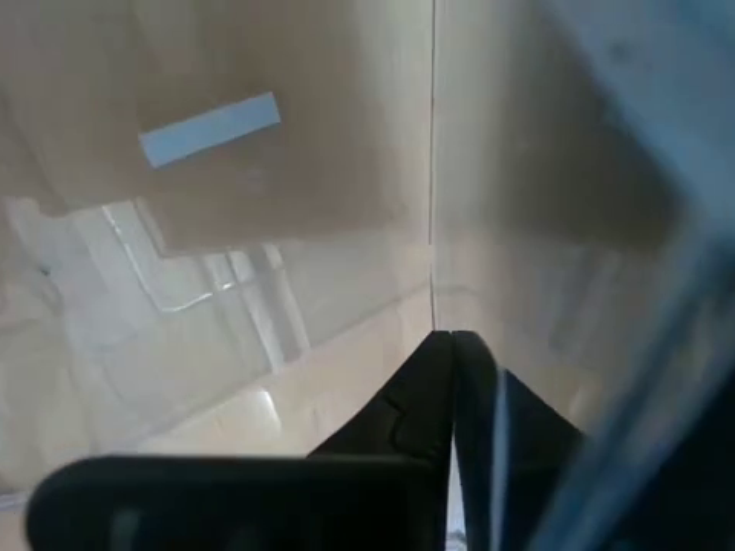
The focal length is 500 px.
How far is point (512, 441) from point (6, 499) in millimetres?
166

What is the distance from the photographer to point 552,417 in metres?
0.065

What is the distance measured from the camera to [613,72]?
0.404ft

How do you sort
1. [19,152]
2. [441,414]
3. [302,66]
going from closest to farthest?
[441,414]
[19,152]
[302,66]

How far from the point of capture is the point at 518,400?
0.244 ft

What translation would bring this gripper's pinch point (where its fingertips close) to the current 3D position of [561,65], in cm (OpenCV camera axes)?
(3.3, -7.6, 2.1)

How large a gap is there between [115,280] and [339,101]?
89mm

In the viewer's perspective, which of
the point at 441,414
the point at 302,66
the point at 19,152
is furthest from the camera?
the point at 302,66

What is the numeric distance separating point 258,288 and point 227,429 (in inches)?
2.41

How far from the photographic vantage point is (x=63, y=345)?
0.152m

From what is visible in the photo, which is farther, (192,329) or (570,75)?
(192,329)

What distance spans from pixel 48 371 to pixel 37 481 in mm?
40

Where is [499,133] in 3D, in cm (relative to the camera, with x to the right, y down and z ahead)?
(4.0, -4.2, 14.5)

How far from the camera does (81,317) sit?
0.152 meters

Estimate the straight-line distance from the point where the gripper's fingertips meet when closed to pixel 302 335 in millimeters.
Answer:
100

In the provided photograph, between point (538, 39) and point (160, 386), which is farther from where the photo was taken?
point (160, 386)

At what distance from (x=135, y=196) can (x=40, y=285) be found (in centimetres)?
3.5

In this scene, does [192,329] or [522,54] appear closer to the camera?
[522,54]

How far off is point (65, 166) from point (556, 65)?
13.2cm

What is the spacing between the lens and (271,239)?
0.172 metres

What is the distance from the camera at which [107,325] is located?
0.514 ft

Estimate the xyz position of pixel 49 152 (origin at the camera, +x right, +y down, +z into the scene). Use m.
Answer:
(-0.079, -0.031, 0.129)

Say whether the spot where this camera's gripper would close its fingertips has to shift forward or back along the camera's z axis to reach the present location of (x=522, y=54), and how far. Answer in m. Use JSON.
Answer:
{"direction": "forward", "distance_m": 0.025}

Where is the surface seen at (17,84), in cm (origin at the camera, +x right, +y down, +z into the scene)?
(-8.1, -4.4, 12.0)

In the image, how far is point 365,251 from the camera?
0.197m

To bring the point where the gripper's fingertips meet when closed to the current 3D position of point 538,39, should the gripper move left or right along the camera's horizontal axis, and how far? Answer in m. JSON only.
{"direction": "right", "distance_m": 0.027}

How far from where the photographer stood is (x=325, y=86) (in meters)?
0.160
